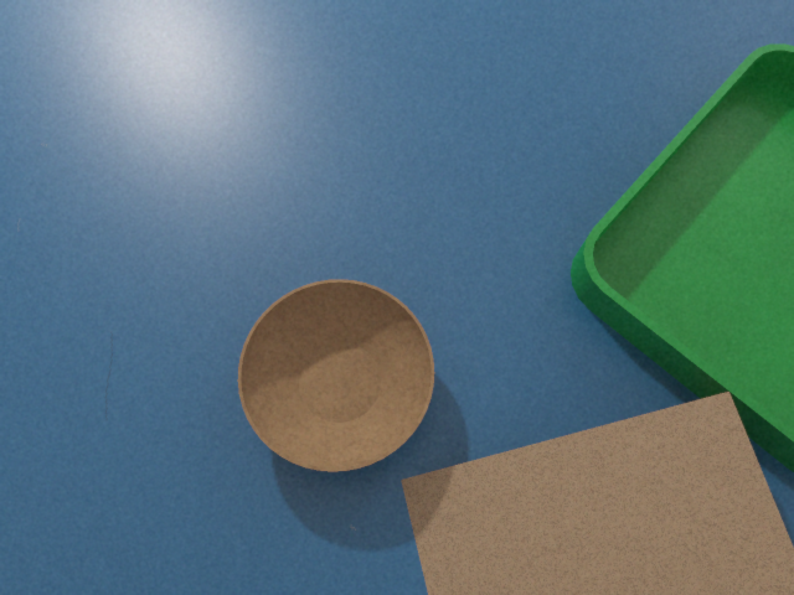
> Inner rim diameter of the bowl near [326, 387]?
approx. 9.6 cm
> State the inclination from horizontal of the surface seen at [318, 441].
approx. 35 deg
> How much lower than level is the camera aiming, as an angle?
approx. 70 deg
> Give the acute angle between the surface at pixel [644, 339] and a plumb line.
approx. 0 deg
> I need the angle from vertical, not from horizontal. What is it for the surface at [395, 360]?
approx. 57 deg
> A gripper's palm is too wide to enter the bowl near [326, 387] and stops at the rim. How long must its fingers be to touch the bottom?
approx. 2.5 cm
